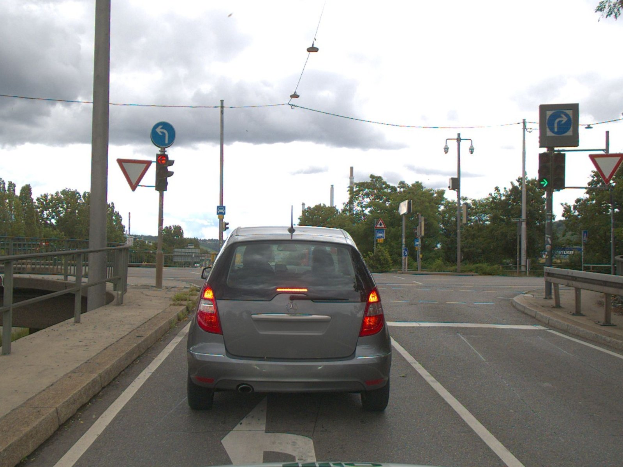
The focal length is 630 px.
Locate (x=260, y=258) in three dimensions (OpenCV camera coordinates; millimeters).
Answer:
(-503, 235, 6206)

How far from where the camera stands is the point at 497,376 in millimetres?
7004

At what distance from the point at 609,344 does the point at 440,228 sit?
4506cm

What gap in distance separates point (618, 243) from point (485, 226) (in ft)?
126

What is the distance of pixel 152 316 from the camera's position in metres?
9.95

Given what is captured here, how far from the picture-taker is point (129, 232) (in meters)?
40.3

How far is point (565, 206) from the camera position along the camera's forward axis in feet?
175

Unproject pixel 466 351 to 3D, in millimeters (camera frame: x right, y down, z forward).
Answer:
(2120, 1537, 8662)

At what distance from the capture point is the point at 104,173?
450 inches

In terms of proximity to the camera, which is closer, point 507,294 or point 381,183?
point 507,294

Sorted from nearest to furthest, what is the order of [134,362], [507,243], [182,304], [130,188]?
[134,362] < [182,304] < [130,188] < [507,243]

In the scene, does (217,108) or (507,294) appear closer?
(507,294)

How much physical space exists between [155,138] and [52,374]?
10015 mm

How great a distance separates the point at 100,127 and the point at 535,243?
144 ft

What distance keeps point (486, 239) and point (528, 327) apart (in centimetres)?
4296

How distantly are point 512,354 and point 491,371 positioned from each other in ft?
3.75

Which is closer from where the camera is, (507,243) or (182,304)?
(182,304)

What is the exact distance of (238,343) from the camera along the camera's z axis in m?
5.01

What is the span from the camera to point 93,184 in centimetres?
1138

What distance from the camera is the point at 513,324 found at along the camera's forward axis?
11446 mm

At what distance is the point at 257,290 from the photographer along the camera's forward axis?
5051 mm

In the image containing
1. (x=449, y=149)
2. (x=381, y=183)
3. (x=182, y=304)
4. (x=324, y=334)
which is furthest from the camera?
(x=381, y=183)

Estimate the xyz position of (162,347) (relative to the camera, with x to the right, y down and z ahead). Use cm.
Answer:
(-193, 142, 816)
